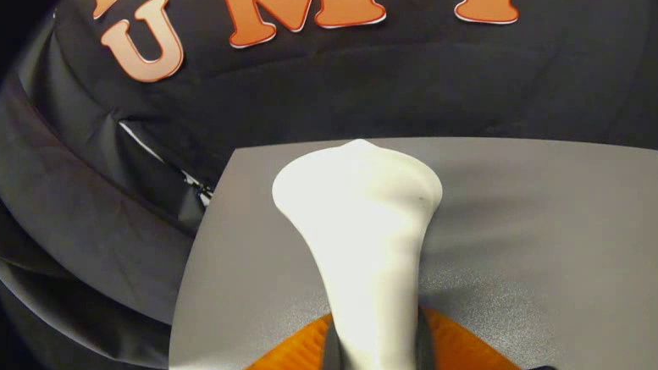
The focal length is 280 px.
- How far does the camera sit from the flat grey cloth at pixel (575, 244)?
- 14.4 centimeters
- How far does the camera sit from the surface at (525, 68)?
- 55.1 centimeters
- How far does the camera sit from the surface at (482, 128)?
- 74.7 centimeters
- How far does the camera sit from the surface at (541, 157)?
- 20.3 centimeters
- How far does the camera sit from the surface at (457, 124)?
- 75.2 centimeters
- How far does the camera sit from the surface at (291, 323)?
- 16.1 centimeters
